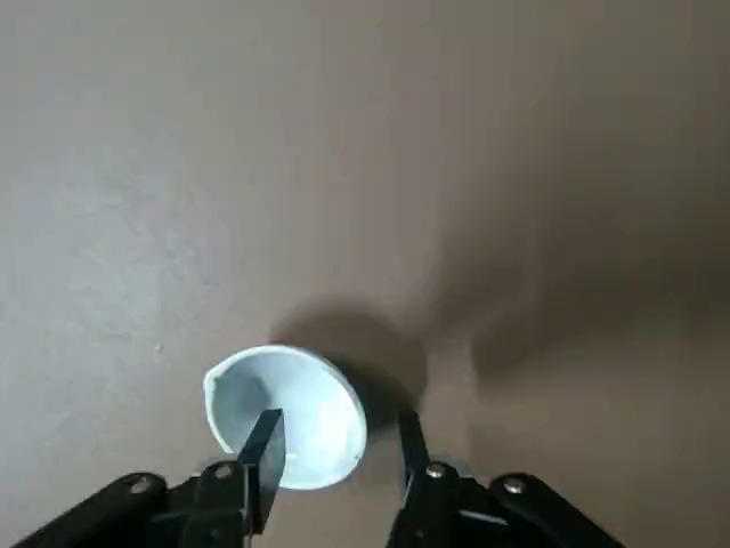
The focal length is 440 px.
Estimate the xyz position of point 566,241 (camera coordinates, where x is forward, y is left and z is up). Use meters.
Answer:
(0.151, -0.068, 0.012)

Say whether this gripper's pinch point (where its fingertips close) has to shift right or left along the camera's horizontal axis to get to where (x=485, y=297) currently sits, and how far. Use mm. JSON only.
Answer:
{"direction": "right", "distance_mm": 52}

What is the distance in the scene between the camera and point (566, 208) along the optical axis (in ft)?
0.483

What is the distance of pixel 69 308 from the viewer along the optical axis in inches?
7.95

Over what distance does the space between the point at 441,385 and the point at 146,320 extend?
132 mm

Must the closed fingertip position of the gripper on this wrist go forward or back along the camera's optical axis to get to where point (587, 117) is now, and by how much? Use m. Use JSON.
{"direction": "back", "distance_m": 0.018}

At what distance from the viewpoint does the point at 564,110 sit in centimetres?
13.8

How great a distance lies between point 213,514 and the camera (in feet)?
0.275

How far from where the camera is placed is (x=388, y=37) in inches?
5.52

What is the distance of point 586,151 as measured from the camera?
141mm

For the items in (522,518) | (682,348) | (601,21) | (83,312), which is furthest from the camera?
(83,312)

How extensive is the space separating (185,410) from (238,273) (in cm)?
8.0

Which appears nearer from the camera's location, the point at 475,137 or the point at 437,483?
the point at 437,483

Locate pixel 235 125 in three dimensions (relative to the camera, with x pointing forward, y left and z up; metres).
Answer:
(0.159, 0.047, 0.054)

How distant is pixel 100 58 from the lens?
0.160m

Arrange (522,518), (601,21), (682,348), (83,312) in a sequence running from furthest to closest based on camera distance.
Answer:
1. (83,312)
2. (682,348)
3. (601,21)
4. (522,518)

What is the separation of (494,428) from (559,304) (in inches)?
2.35

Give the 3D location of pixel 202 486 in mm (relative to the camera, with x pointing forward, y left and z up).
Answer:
(101, 38, -48)

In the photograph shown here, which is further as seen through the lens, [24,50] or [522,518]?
[24,50]

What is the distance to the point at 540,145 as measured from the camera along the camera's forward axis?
0.143 meters

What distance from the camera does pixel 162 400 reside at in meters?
0.210

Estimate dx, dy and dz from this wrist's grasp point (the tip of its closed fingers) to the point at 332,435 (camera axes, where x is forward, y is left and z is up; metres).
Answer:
(0.022, 0.005, -0.010)

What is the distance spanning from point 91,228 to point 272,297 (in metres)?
0.083

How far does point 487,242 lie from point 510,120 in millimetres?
41

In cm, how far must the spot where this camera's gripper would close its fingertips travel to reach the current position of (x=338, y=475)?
2.8

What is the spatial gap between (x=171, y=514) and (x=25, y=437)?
8.00 inches
